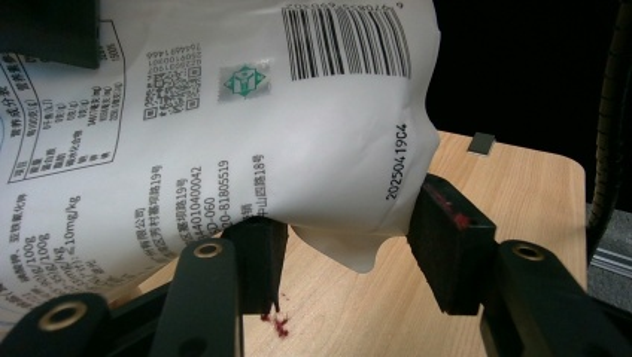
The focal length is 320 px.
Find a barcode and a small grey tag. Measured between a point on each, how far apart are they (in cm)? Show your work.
Barcode: pixel (345, 39), depth: about 7.7 cm
Small grey tag: pixel (245, 78), depth: about 7.7 cm
Difference in the image plane: about 2.5 cm
Depth difference = 7.7 - 7.7 = 0.0 cm
Distance = sqrt(difference in the image plane^2 + depth difference^2) = sqrt(2.5^2 + 0.0^2) = 2.5 cm
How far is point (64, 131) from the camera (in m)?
0.07
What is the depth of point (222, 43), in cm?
7.9
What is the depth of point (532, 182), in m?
0.30
